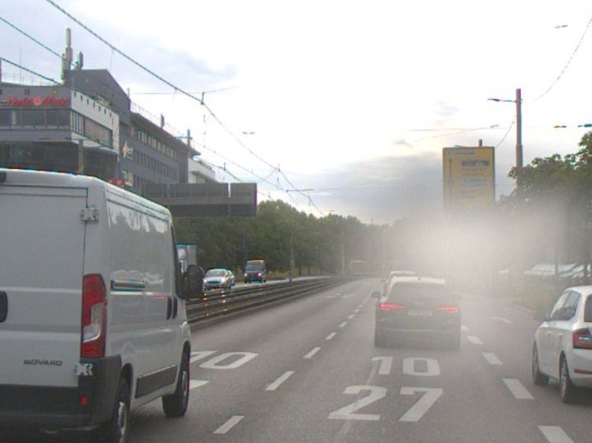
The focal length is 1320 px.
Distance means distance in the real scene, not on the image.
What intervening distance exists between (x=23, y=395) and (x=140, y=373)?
1.94 meters

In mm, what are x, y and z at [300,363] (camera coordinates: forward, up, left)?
(21972, -2252, -84)

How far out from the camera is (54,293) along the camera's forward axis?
9.35 m

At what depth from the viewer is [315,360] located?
73.9ft

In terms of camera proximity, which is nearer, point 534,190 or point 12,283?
point 12,283

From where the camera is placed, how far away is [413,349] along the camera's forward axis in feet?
85.9

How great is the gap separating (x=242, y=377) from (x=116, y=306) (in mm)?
9471

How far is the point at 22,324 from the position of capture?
9.37 metres

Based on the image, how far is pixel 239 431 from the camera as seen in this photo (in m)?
13.0

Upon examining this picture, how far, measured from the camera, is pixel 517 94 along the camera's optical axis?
74818mm

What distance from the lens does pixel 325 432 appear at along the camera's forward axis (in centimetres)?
1317

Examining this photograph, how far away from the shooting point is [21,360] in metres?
9.38

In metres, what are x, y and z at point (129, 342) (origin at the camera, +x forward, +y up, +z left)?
(10.81, -0.94, 1.35)

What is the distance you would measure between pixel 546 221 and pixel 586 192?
1024 cm

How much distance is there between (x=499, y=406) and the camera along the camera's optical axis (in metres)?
15.9

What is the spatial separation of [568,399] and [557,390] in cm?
113

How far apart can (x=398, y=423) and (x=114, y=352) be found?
4.97m

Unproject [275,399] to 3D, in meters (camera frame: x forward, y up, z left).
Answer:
(16.22, -2.08, 0.25)

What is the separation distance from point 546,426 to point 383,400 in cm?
294
